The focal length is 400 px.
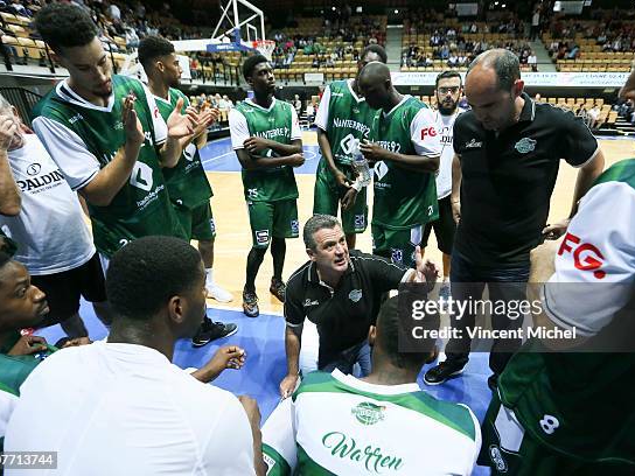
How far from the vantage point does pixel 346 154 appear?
3691mm

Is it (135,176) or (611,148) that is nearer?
(135,176)

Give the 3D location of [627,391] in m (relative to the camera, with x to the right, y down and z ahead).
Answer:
(0.83, 0.41, 1.03)

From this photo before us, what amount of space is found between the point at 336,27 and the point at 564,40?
15343 mm

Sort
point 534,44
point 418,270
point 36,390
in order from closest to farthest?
point 36,390 → point 418,270 → point 534,44

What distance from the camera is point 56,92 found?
7.10ft

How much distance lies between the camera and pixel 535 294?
1.23 metres

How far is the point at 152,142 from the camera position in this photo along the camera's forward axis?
8.52ft

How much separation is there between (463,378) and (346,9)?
107ft

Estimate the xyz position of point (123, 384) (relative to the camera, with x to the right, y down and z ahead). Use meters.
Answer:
(-0.48, 0.36, 1.00)

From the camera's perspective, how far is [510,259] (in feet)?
7.70

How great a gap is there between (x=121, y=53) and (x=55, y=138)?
15.3 meters

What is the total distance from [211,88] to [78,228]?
20.3m

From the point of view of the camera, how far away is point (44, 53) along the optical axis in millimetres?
11269

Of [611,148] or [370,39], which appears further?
[370,39]

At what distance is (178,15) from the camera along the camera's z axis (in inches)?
1121

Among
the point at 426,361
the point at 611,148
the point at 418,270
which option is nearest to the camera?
the point at 426,361

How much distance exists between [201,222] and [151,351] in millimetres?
2967

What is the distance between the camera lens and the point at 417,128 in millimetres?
3029

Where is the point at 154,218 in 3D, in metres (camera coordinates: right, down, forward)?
(-1.05, -0.13, 2.61)

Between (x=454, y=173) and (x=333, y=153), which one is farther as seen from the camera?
(x=333, y=153)

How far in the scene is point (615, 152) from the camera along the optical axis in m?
12.5

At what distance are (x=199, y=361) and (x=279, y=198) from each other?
1599 mm
